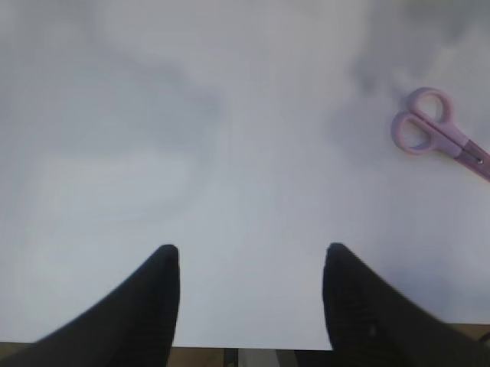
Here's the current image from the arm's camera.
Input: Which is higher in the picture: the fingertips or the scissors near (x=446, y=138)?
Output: The scissors near (x=446, y=138)
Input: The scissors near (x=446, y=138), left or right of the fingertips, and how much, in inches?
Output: Right 6.0 inches
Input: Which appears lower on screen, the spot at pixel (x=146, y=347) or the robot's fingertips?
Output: The spot at pixel (x=146, y=347)
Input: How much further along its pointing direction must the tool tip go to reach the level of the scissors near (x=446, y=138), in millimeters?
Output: 187 millimeters
